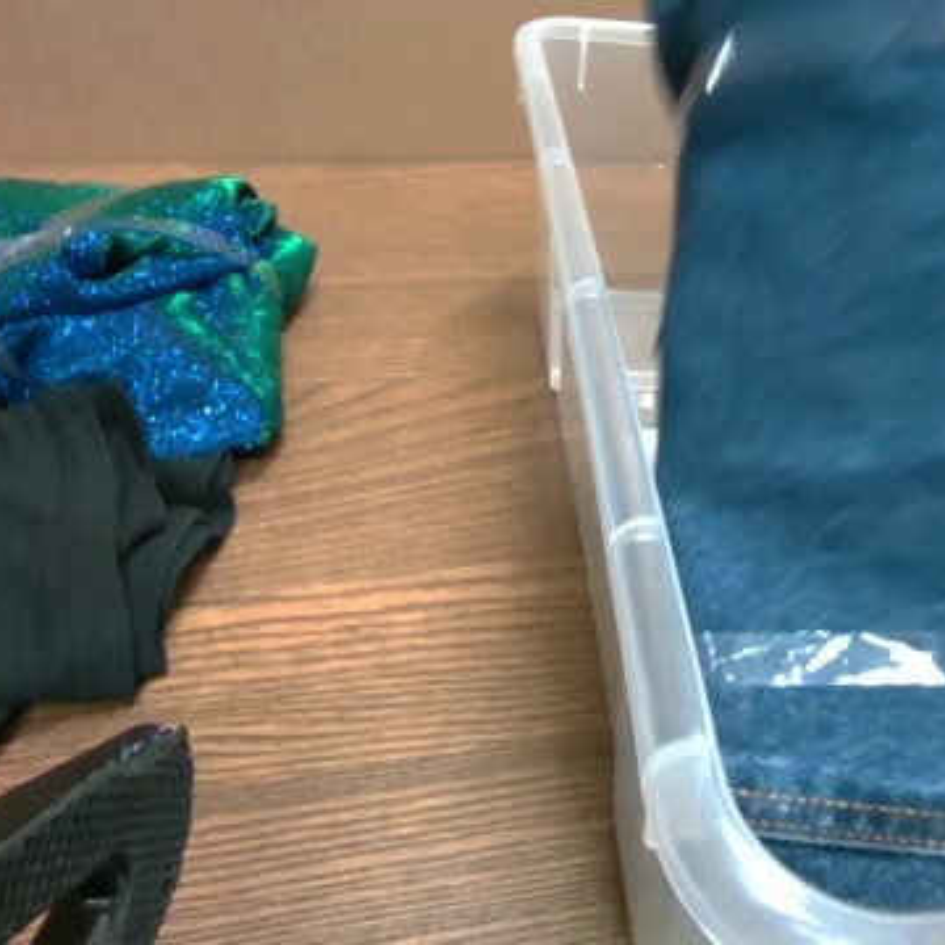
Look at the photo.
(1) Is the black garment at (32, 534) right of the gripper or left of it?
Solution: left
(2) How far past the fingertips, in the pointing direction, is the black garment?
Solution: Estimated 6.1 inches.
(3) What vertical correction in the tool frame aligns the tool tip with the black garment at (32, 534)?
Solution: Shift 2.3 inches down.
